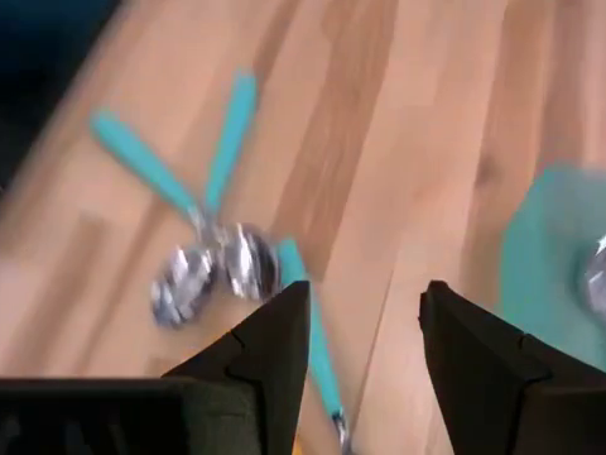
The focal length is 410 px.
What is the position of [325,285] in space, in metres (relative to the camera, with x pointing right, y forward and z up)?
(0.015, 0.273, -0.038)

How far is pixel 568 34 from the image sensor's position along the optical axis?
34.4 centimetres

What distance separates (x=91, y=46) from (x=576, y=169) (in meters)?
0.401

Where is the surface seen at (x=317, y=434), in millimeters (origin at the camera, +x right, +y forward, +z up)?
(9, 241, -122)

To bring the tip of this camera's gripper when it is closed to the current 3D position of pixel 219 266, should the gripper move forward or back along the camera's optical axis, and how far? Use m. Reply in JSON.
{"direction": "forward", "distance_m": 0.158}

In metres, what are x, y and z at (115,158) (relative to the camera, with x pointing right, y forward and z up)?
(-0.138, 0.311, 0.051)

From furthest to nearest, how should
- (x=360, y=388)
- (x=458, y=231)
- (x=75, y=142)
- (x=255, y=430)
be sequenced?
(x=75, y=142), (x=458, y=231), (x=360, y=388), (x=255, y=430)

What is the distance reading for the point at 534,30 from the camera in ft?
1.137

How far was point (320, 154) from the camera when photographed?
0.308 metres

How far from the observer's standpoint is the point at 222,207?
294 mm

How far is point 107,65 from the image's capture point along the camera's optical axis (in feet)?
1.122

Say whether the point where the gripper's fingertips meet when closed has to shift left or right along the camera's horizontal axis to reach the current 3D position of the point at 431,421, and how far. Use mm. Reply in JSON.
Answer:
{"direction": "right", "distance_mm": 60}

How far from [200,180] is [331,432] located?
0.627ft

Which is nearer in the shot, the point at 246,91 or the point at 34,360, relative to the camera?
the point at 34,360

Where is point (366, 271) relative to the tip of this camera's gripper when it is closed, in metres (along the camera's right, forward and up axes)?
(0.026, 0.167, -0.010)

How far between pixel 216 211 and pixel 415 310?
0.500 feet

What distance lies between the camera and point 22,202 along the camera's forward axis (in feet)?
0.981

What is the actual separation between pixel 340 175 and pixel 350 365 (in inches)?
5.26

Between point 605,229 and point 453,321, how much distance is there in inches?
10.78

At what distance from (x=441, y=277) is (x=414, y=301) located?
0.083 ft

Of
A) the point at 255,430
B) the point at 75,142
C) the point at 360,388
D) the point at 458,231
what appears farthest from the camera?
the point at 75,142

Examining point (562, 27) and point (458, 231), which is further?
point (562, 27)

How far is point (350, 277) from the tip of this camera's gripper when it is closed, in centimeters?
16.7

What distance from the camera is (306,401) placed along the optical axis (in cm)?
24.7

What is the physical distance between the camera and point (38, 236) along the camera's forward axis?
29.0 centimetres

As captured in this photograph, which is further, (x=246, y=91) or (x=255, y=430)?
(x=246, y=91)

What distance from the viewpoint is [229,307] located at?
0.269 m
